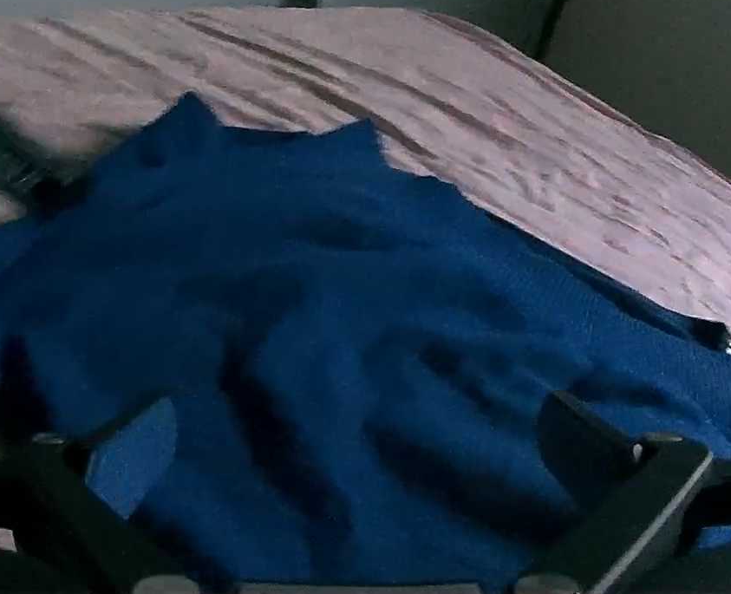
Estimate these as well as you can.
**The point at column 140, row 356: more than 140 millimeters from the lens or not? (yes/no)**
Yes.

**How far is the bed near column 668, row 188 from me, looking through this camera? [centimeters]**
Around 52.8 centimeters.

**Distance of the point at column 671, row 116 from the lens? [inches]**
Around 53.1 inches.

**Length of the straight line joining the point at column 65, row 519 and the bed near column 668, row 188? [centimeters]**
Around 56.5 centimeters.

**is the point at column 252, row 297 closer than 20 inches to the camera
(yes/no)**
Yes.

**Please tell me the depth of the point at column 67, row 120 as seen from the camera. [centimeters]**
Around 32.9 centimeters.

